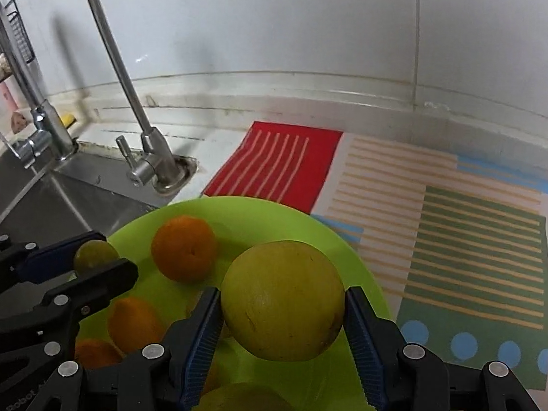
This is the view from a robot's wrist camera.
### Consider two statements: the brownish-yellow fruit at (91, 353) is to the right of the large yellow-green fruit at (282, 291), and the brownish-yellow fruit at (91, 353) is to the left of the large yellow-green fruit at (282, 291). Which statement holds, the second claim or the first claim?
The second claim.

### If a scanner read this picture from top to bottom, which of the brown fruit at (184, 247) or the brownish-yellow fruit at (91, 353) would get scanned first?
The brown fruit.

### To crop this photo so the brown fruit at (184, 247) stays in but the large yellow-green fruit at (282, 291) is cut off, which side should I trim from, right or left?
Right.

### For someone standing across from the camera and looking straight back at it, is the brownish-yellow fruit at (91, 353) to the left or right of the brown fruit at (184, 247)?
Right.

### With one ping from a sonar on the camera, would it pick up the echo off the brown fruit at (184, 247) after the one off the large yellow-green fruit at (282, 291)?
Yes.

### Judging sizes from this photo as if everything were the same distance away, would you underestimate or overestimate the size of the brown fruit at (184, 247) relative to the large yellow-green fruit at (282, 291)?
Underestimate.

